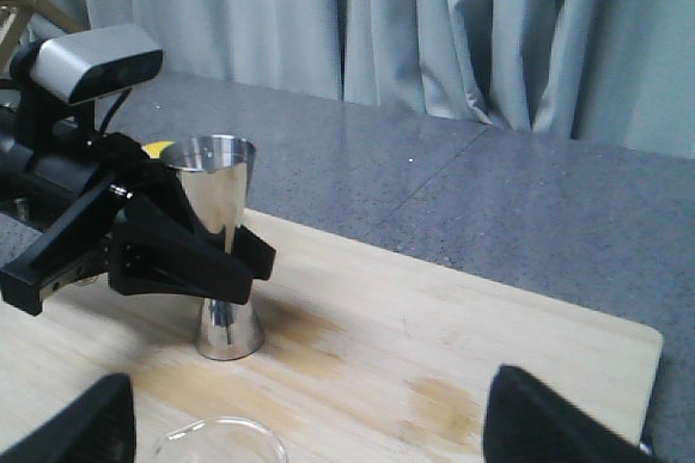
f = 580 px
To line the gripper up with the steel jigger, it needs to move 5.0 centimetres left.
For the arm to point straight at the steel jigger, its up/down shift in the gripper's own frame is 0.8 centimetres up.
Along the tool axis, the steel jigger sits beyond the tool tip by 19.7 centimetres.
